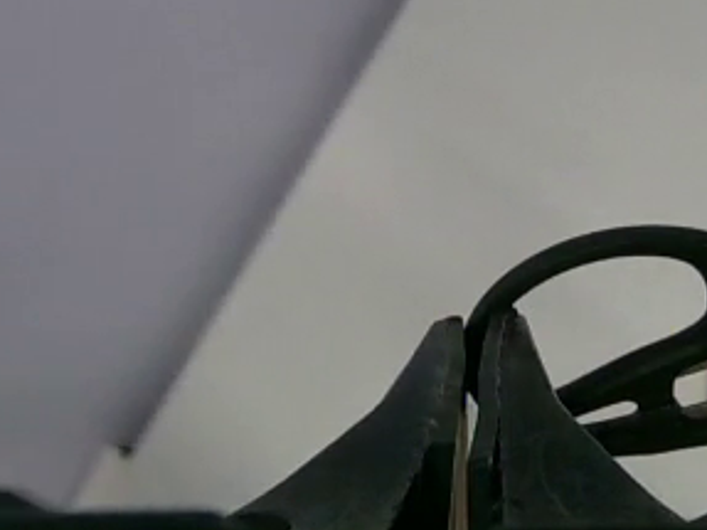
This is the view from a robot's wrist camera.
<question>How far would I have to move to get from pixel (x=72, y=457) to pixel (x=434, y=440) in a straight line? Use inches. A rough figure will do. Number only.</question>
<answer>28</answer>
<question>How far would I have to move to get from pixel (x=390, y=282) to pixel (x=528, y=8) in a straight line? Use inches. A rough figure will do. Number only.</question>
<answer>7</answer>
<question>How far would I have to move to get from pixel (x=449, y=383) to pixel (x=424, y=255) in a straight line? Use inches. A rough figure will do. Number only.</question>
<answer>17</answer>
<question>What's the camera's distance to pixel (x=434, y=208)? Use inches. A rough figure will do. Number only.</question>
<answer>22</answer>
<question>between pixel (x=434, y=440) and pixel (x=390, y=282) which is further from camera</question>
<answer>pixel (x=390, y=282)</answer>
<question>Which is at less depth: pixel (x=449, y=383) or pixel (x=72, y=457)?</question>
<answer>pixel (x=449, y=383)</answer>
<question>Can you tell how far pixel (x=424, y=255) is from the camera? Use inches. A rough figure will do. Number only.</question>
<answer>22</answer>
